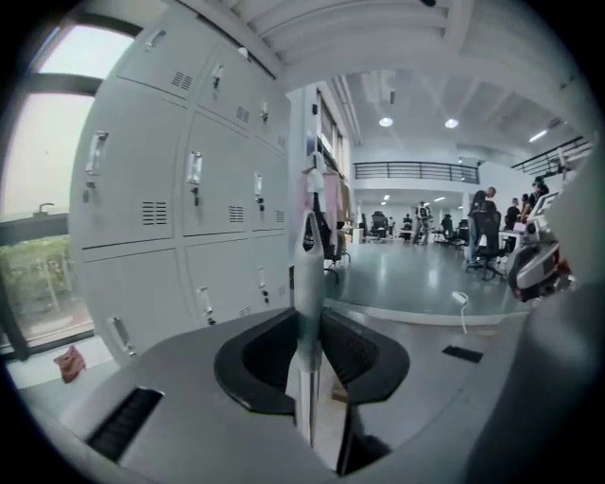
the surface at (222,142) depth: 420 millimeters
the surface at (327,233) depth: 1637 millimeters
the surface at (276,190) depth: 734 millimeters
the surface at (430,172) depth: 4462 millimeters
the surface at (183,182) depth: 332 millimeters
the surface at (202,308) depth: 409 millimeters
